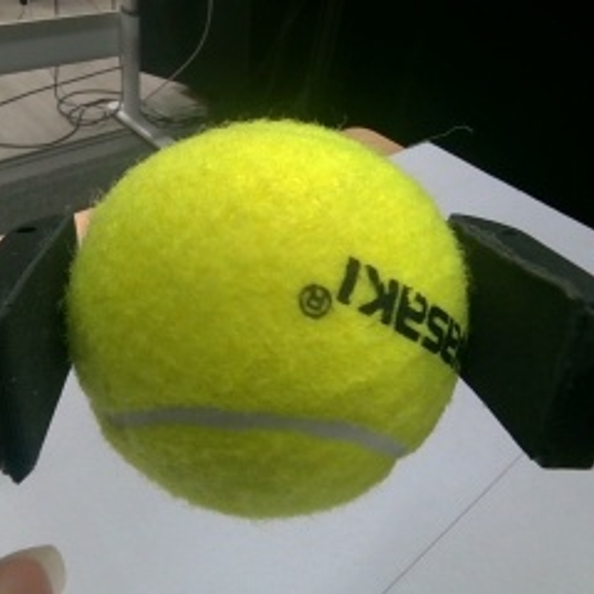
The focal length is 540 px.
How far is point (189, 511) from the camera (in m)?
0.288
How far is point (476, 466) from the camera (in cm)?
32.6
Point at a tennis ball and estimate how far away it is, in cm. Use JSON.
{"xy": [266, 293], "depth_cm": 7.8}
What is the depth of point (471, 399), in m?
0.365
